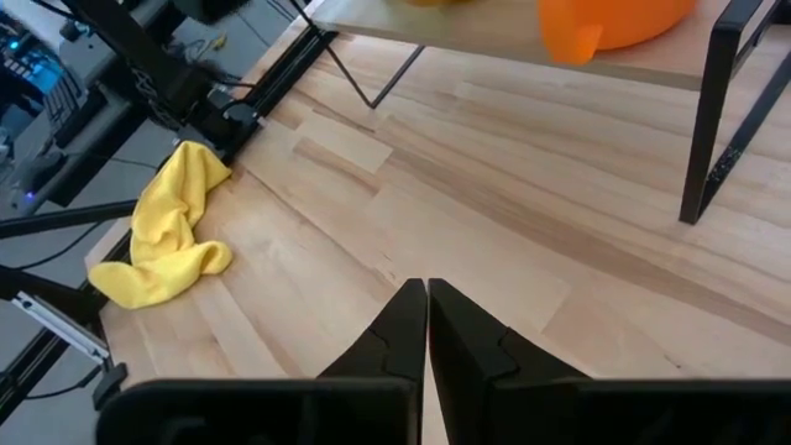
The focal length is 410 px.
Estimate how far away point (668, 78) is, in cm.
21.5
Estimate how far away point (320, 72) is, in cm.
69.0
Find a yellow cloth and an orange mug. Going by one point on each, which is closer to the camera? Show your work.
Yellow cloth: at (171, 260), depth ≈ 57.4 cm
Orange mug: at (586, 25), depth ≈ 21.2 cm
Comparison: 21.2 < 57.4
Closer: orange mug
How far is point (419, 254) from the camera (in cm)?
41.5
